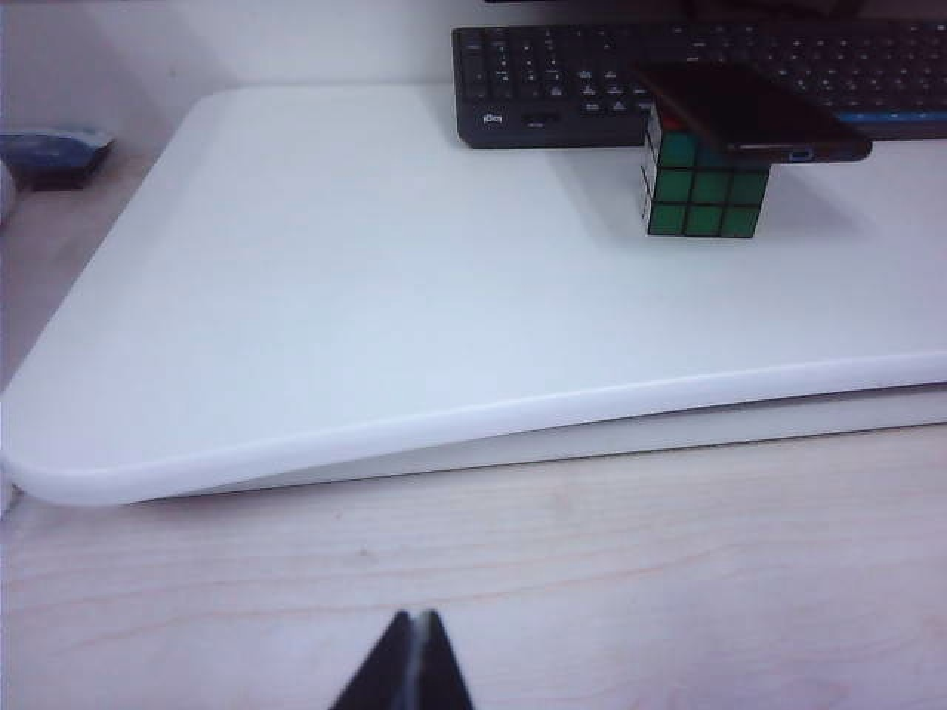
Q: the 3d offset from hand to the phone at [750, 119] in hand frame
A rough figure will do. Say it as you would aloud.
A: Fourteen centimetres to the right; two centimetres up; twenty-eight centimetres forward
Q: How much left-right adjustment before the fingers are lined up with the cube at [699, 193]? A rough figure will do. Say it as you would aloud.
A: Twelve centimetres to the right
Q: Estimate the camera's range to the cube at [699, 193]. A rough figure will do. Say it as you would aloud.
A: Thirty-six centimetres
